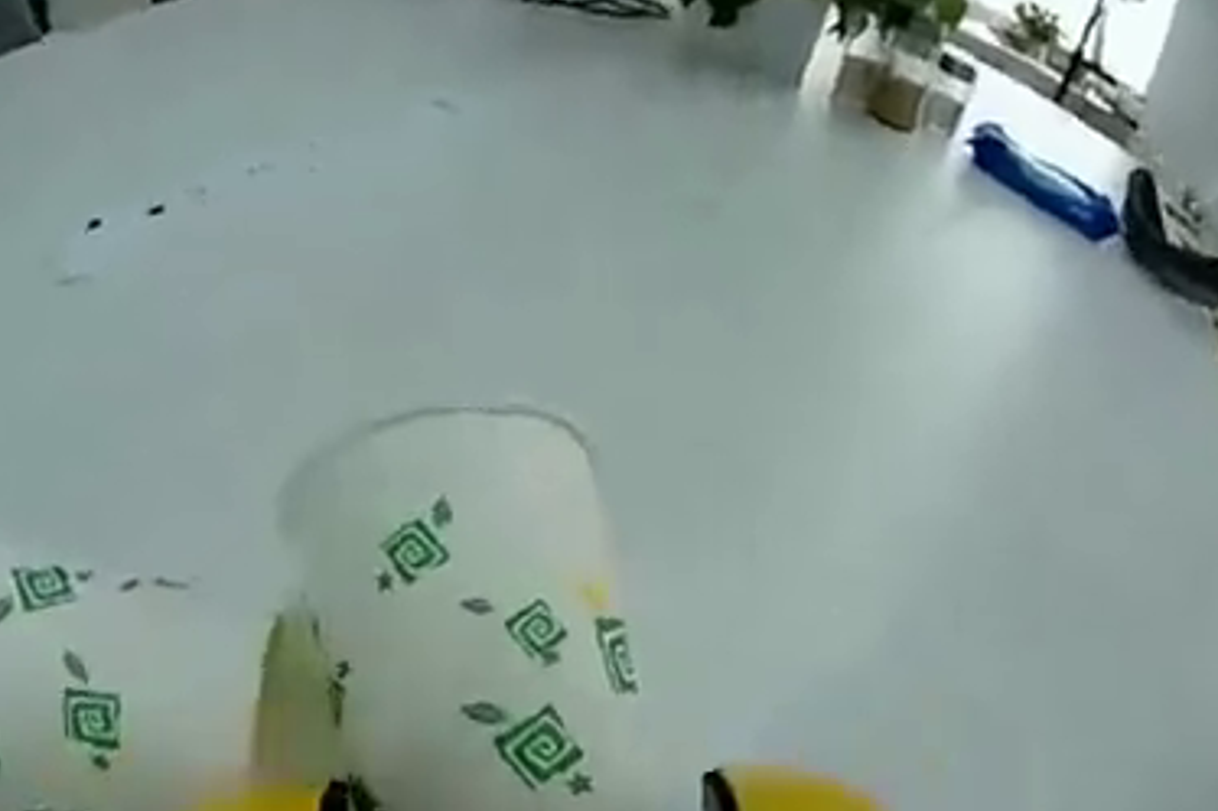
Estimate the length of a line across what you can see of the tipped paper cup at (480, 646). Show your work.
Physical span ≈ 4.4 cm
Edge pixels: (336, 675), (620, 619)
Span in pixels = √((620 - 336)² + (675 - 619)²) = 289 px
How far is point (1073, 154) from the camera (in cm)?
73.5
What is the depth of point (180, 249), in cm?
27.2
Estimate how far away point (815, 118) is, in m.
0.50
